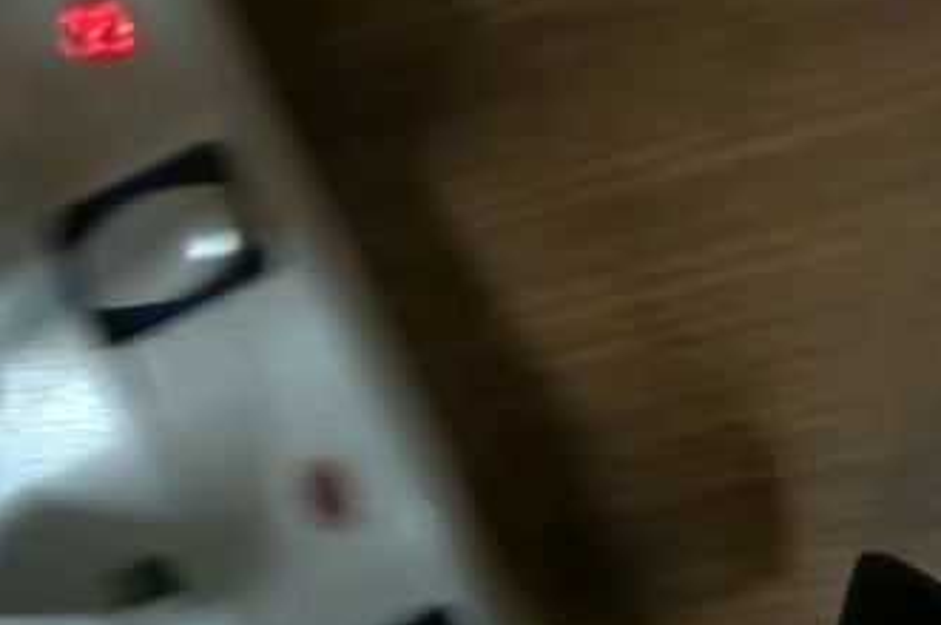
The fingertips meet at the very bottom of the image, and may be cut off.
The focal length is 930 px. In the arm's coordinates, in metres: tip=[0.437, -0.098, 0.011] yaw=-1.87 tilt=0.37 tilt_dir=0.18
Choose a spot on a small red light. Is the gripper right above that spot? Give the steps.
Small red light: pixel (95, 21)
Going straight down, the gripper lands at: (395, 597)
Gap right in the image ≈ -0.031 m
Gap up in the image ≈ 0.059 m
Image right, in the arm's axes = (cos(yaw), sin(yaw)) = (cos(-1.87), sin(-1.87)) = (-0.295, -0.956)
Image up, in the arm's axes = (-sin(yaw), cos(yaw)) = (0.956, -0.295)
Move = gap right · image right + gap up · image up = -0.031 · (-0.295, -0.956) + 0.059 · (0.956, -0.295) = (0.066, 0.012) m
Target = tip + move = (0.437, -0.098) + (0.066, 0.012) = (0.503, -0.086) m
Distance to move = √(0.066² + 0.012²) = 0.067 m
Lined up (within 0.02 m)? 0.067 ≥ 0.02, so no
